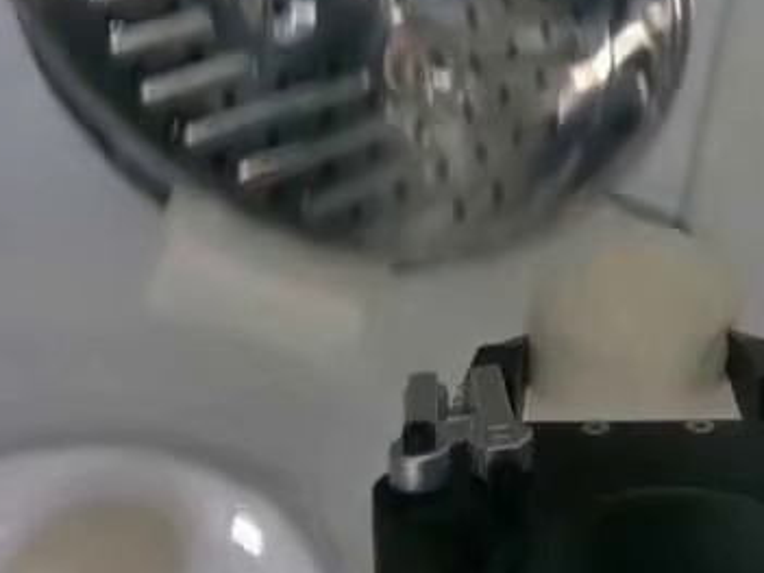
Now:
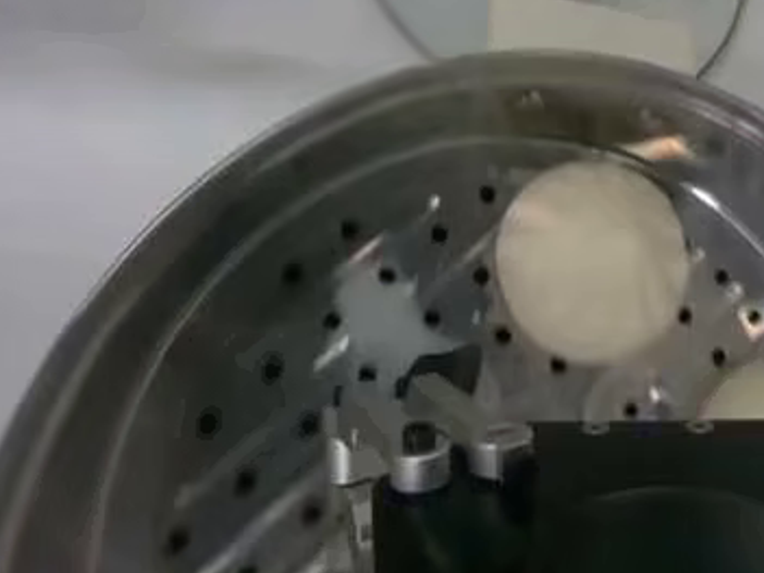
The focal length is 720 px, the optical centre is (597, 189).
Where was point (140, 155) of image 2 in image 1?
out of view
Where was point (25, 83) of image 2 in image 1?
out of view
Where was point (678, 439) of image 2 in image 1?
on the gripper
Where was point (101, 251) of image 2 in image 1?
out of view
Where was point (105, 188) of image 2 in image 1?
out of view
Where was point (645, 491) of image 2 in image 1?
on the gripper
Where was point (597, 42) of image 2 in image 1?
out of view
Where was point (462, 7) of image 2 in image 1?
out of view
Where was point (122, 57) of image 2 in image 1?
out of view
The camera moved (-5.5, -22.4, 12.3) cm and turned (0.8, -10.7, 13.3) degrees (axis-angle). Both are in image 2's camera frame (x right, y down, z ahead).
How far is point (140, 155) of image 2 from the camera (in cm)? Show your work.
Same point in image 1: out of view, so can't triangulate
Estimated depth ~ 38.7 cm
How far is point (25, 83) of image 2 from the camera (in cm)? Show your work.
Same point in image 1: out of view, so can't triangulate
Estimated depth ~ 37.8 cm
